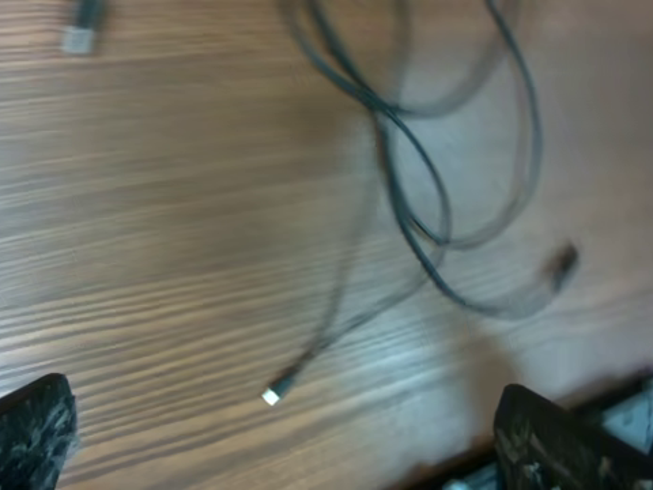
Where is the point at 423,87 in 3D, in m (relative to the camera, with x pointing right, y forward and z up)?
(0.066, 0.310, 0.108)

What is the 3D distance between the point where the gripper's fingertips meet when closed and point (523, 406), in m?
0.048

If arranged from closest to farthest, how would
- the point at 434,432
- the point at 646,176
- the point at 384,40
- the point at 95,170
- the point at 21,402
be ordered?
the point at 21,402
the point at 95,170
the point at 384,40
the point at 434,432
the point at 646,176

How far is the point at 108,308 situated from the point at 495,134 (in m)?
0.299

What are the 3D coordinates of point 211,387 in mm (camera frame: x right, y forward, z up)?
(-75, 282, -93)

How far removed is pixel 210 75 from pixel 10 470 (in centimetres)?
22.0

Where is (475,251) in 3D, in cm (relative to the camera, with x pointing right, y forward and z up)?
(11.7, 36.1, -0.5)

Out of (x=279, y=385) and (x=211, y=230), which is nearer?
(x=211, y=230)

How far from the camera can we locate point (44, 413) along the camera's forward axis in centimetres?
8.0

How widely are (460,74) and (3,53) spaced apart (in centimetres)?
28.1

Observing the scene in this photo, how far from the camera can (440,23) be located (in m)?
0.306

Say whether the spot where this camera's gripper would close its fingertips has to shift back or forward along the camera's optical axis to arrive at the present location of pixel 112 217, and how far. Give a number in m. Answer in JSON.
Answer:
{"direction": "forward", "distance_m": 0.141}

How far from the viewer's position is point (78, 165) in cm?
22.3

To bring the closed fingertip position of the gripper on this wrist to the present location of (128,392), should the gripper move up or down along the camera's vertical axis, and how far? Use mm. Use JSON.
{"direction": "down", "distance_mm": 56}

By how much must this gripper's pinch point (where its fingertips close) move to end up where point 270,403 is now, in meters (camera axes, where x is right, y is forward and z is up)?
(-0.031, 0.210, -0.076)

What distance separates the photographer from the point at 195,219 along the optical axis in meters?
0.257

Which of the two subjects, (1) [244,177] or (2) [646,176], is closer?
(1) [244,177]

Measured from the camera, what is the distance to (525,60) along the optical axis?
1.135 ft

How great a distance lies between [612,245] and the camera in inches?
17.21

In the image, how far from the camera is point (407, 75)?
303 mm

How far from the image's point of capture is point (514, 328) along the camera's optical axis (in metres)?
0.400

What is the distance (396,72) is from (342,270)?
13.7cm

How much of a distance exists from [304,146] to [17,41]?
161mm

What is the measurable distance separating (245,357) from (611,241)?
14.22 inches

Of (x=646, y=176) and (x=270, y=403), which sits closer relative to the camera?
(x=270, y=403)

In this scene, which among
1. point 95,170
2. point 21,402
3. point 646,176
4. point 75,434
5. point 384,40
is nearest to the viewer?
point 21,402

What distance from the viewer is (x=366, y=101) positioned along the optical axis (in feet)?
0.960
